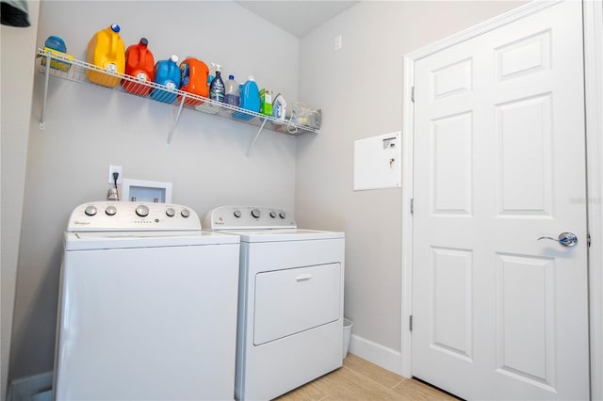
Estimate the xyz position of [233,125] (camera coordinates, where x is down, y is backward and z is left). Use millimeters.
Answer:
(-587, -2359, 535)

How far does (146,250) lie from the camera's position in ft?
4.02

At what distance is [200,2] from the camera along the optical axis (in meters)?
2.20

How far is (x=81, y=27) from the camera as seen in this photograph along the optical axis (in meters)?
1.72

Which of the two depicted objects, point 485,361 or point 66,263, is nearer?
point 66,263

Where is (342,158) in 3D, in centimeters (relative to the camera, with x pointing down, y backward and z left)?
(-33, -239, -33)

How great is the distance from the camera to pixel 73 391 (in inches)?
42.0

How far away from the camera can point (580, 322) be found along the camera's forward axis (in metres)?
1.30

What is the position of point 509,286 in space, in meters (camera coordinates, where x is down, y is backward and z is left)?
(0.43, -1.51, -1.04)

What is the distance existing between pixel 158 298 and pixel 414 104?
71.6 inches

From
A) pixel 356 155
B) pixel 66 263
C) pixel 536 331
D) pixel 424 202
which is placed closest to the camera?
pixel 66 263

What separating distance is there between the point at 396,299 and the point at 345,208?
75 cm

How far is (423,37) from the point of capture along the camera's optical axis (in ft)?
6.27

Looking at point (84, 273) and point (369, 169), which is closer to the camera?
point (84, 273)

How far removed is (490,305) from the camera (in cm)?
156

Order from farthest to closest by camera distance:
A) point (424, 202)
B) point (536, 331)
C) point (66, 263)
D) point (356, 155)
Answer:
1. point (356, 155)
2. point (424, 202)
3. point (536, 331)
4. point (66, 263)

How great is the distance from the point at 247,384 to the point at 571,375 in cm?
147

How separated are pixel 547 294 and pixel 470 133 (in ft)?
2.90

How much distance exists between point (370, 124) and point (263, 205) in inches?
42.3

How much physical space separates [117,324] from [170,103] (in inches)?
56.2

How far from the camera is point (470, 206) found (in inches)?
65.7

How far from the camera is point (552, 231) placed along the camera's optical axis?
54.6 inches
